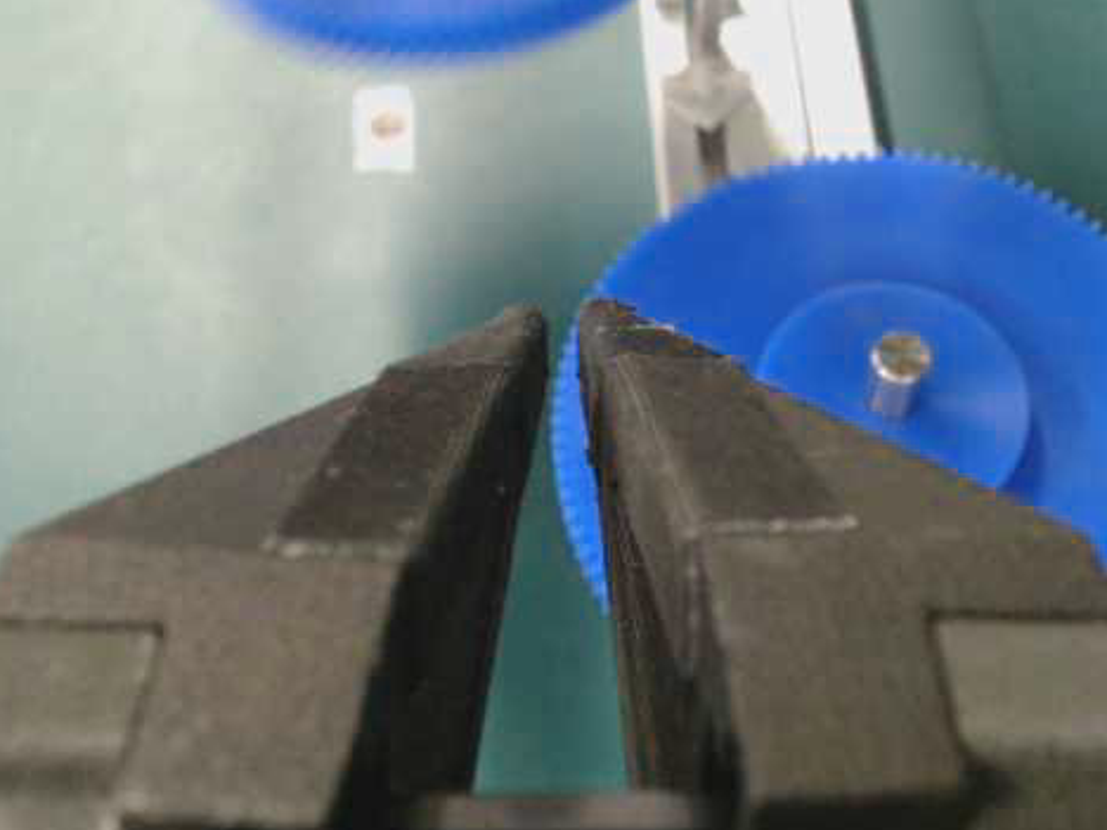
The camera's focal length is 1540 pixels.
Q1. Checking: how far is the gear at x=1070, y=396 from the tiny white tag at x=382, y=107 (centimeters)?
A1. 23

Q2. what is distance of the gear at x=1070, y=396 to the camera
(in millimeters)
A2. 351

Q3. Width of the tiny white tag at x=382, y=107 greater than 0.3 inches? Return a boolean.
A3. true

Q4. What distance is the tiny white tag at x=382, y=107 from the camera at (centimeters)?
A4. 47

